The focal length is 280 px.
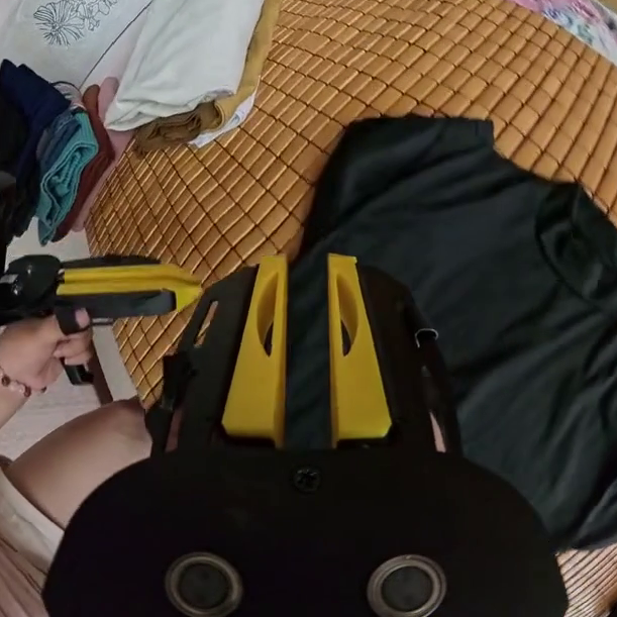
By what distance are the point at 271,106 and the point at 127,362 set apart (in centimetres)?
57.3

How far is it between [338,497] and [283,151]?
1.526 feet

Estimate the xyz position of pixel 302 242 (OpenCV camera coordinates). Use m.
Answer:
(-0.008, -0.089, 0.382)

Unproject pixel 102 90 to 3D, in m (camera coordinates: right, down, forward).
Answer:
(-0.639, -0.625, 0.551)

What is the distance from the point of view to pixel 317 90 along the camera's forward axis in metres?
0.39

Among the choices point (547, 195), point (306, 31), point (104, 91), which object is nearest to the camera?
point (547, 195)

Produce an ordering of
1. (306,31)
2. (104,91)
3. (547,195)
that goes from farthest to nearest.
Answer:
(104,91)
(306,31)
(547,195)

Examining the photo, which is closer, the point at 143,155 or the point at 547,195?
the point at 547,195

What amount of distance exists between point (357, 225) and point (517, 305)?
8.68 inches

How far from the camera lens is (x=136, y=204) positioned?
1.850ft

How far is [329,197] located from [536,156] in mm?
297

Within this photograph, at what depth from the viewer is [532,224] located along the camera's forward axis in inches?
10.59

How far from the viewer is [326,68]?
1.276ft

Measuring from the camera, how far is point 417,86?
32.7cm

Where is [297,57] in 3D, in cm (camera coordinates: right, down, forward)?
(-2.3, -48.9, 41.6)

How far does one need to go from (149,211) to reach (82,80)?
72.7cm

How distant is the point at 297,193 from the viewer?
1.292ft

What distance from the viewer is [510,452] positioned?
275 millimetres

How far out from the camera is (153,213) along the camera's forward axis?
1.737 feet

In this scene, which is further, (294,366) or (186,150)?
(186,150)

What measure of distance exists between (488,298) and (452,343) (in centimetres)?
6.7

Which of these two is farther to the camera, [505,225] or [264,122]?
[264,122]

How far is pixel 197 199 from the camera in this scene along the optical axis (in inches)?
18.64
